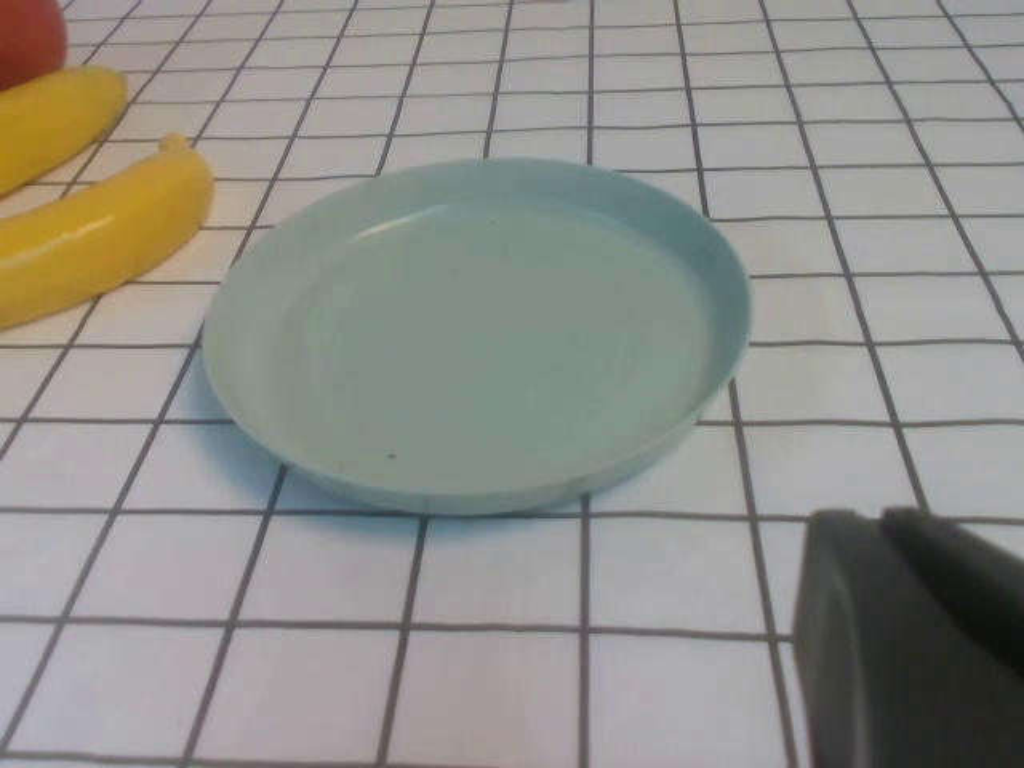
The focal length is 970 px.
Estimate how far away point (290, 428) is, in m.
0.339
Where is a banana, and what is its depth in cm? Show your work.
Pixel: (72, 248)
Edge pixels: (77, 194), (122, 282)
Apparent size = √((122 - 77)² + (282 - 194)²) = 99 px
Real size ≈ 3.9 cm
Distance from the camera = focal length × real size / apparent size = 970 × 3.9 / 99 = 38.2 cm
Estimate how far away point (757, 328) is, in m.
0.370
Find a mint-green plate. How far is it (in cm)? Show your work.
Pixel: (474, 336)
Edge pixels: (204, 337), (746, 337)
Apparent size = 746 - 204 = 542 px
Real size ≈ 19.5 cm
Distance from the camera = focal length × real size / apparent size = 970 × 19.5 / 542 = 34.9 cm
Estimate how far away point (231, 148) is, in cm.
50.6
